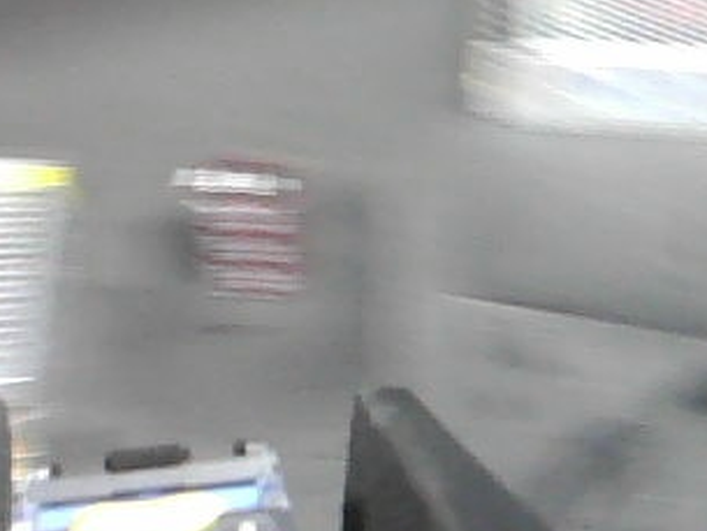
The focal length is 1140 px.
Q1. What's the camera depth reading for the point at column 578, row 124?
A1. Maybe 49.4 cm.

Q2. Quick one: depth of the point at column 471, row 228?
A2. I'd say 46.8 cm.

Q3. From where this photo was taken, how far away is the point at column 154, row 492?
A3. The camera is 10.4 cm from the point at column 154, row 492.

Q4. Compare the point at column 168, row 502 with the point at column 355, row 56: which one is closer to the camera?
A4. Closer: the point at column 168, row 502

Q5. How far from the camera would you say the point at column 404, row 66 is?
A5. 53.3 cm from the camera.

